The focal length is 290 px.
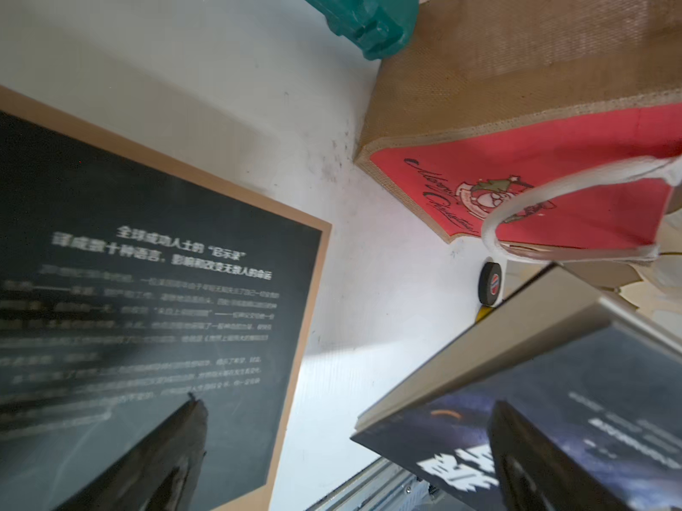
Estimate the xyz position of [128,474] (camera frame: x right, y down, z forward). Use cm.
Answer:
(-4.8, 4.6, 6.5)

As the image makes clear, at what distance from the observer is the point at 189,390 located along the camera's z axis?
0.124 meters

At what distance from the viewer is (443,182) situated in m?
0.307

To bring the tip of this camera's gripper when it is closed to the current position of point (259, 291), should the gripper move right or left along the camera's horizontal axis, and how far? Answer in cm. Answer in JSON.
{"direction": "left", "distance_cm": 4.3}

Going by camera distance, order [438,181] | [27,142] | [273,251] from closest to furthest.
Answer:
[27,142], [273,251], [438,181]

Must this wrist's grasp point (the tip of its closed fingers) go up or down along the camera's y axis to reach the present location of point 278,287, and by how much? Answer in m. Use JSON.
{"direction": "up", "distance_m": 0.035}

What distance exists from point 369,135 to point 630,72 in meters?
0.199

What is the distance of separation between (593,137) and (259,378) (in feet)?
0.833

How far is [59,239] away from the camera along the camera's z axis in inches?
3.56

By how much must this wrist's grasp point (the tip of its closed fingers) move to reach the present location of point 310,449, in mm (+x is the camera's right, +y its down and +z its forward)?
(-34, 145, 213)

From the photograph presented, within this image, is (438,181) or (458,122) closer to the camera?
(458,122)

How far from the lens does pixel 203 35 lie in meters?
0.196

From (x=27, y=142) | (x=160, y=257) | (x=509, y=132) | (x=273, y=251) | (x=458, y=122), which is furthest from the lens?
(x=458, y=122)

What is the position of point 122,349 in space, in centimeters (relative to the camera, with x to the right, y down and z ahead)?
(-7.9, 3.2, 10.5)

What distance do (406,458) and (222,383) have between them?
0.122 metres

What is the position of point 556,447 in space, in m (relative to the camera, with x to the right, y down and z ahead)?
(0.054, 0.045, 0.071)

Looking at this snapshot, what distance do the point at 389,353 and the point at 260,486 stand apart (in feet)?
0.842

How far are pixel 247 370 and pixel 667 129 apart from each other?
27.1 cm

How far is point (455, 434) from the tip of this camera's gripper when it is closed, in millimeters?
77

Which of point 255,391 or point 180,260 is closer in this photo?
point 180,260

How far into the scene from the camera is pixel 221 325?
0.429 feet

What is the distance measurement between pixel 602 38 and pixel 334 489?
1.574 ft

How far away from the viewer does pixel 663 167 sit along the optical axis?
0.171 m

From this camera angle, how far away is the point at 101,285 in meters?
0.099

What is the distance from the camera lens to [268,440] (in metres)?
0.159

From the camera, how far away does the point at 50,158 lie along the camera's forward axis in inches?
3.42
